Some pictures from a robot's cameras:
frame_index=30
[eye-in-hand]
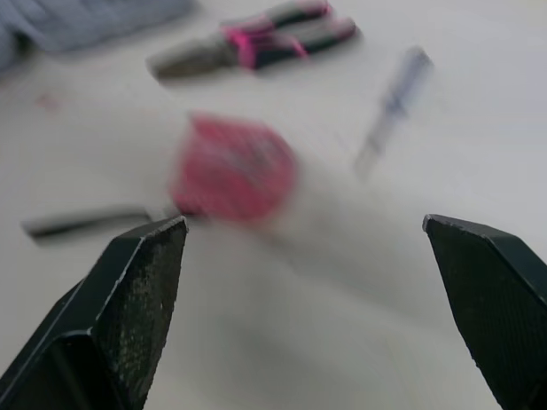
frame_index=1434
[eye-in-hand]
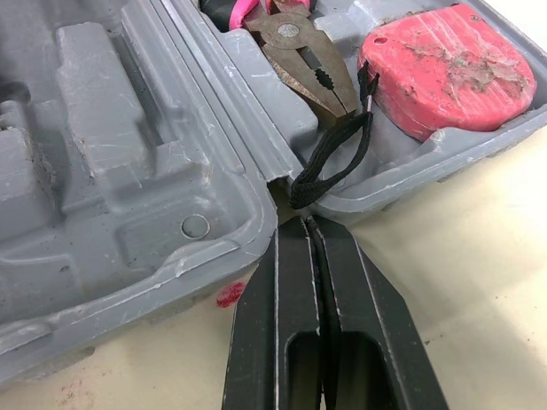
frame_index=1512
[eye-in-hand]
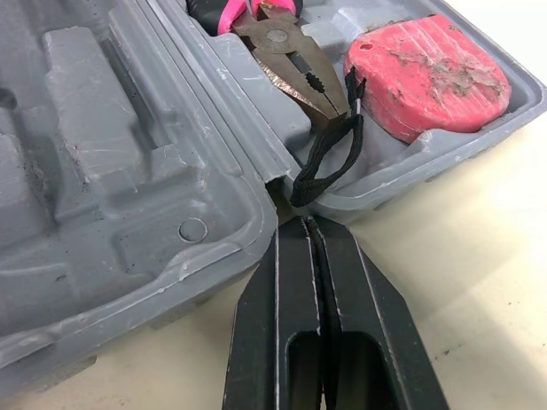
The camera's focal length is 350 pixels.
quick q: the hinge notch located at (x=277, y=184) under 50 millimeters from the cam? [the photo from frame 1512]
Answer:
No.
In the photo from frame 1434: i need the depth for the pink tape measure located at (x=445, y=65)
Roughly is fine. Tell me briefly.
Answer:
It's 124 millimeters away.
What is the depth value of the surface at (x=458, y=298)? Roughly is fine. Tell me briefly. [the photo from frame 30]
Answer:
Its depth is about 85 millimeters.
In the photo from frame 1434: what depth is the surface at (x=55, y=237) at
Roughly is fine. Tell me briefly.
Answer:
About 92 millimeters.
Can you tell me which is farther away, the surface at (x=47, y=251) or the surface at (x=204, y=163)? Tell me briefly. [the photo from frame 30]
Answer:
My answer is the surface at (x=204, y=163).
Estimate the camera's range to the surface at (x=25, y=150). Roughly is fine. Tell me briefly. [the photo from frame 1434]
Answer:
Depth: 94 millimeters.
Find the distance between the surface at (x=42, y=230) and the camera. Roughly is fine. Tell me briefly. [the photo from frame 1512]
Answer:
It's 89 millimeters away.
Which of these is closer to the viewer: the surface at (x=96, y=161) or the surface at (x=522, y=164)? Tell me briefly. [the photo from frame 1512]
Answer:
The surface at (x=96, y=161), by the look of it.
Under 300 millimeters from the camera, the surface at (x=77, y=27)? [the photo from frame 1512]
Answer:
Yes.
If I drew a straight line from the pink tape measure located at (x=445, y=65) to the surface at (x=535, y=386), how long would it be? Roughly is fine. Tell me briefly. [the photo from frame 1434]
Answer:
That's roughly 107 millimeters.
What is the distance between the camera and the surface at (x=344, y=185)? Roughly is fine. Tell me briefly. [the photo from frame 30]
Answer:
It's roughly 191 millimeters from the lens.
